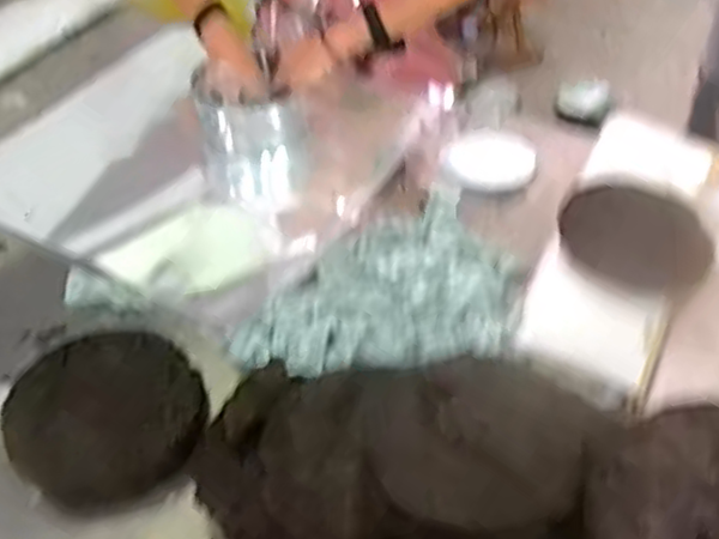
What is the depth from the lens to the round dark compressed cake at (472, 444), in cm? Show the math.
Opposite edges: (363, 422), (613, 422)
Physical size across the view ≈ 23.6 cm
Apparent size = 613 - 363 = 250 px
Focal length ≈ 820 px
Depth = focal length * physical size / apparent size = 820 * 23.6 / 250 = 77.4 cm
